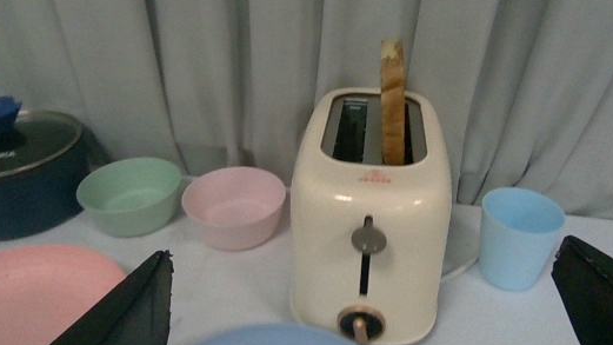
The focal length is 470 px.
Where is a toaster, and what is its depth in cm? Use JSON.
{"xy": [370, 221], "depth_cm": 33.4}
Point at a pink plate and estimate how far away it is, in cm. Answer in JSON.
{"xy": [4, 304], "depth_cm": 43.8}
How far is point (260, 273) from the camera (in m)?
0.486
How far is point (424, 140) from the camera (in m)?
0.402
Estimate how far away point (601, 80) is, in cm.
46.0
